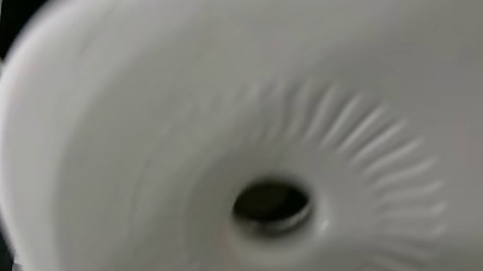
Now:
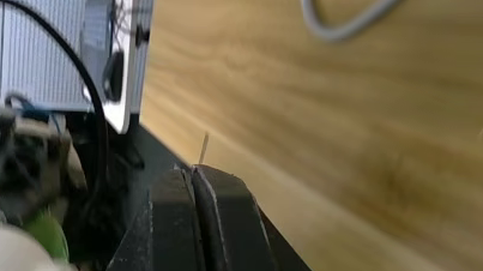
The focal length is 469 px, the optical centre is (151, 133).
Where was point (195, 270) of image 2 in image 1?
on the gripper
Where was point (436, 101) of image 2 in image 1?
out of view
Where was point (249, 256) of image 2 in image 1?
on the gripper
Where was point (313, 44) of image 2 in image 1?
out of view
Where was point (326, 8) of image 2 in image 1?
out of view
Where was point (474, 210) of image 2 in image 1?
out of view
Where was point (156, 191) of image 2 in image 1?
on the gripper
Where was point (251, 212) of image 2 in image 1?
on the gripper
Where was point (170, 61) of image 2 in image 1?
out of view
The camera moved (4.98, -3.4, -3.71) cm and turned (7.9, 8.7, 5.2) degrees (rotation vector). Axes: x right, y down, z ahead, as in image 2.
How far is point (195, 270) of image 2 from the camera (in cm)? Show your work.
Match in image 1: it moves with the camera, so can't triangulate
Depth ≈ 6.4 cm
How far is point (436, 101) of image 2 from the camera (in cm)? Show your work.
Match in image 1: out of view, so can't triangulate
Depth ≈ 22.9 cm
